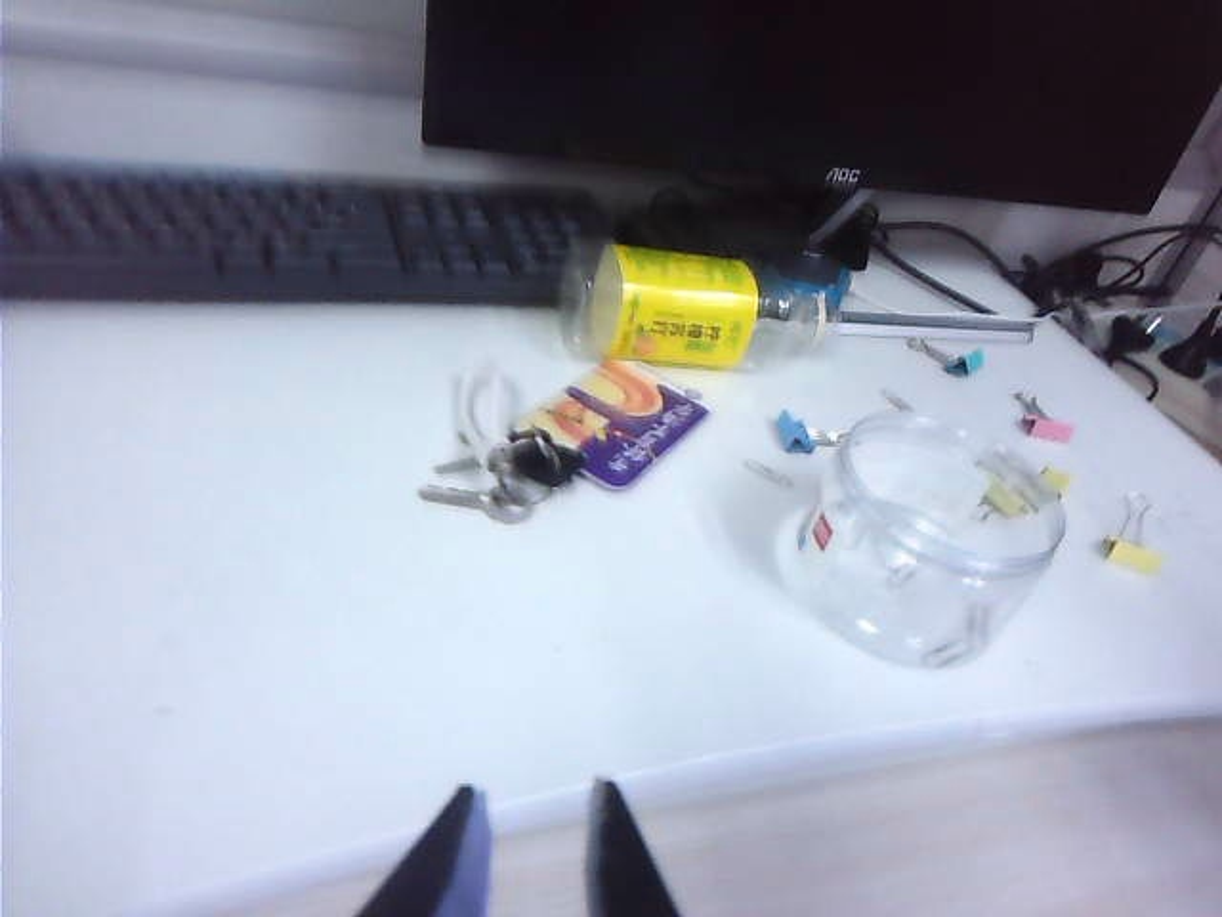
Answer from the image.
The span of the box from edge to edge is 102 millimeters.
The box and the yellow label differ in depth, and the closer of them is the box.
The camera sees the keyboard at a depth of 492 millimeters.
